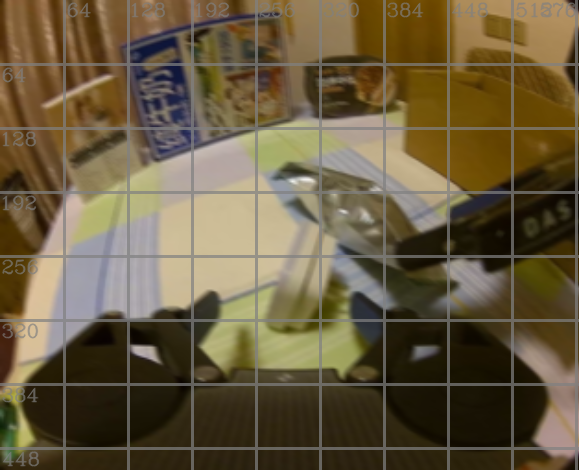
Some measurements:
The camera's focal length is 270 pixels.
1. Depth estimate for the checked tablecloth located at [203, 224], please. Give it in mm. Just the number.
284
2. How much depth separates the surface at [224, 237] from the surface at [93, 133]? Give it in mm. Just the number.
59
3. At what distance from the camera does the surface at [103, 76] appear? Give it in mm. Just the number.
329
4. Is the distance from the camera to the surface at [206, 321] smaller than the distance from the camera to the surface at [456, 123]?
yes
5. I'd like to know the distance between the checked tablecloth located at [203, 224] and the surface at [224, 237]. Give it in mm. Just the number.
38
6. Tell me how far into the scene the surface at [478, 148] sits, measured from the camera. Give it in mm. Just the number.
234
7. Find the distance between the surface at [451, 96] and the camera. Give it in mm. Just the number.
239
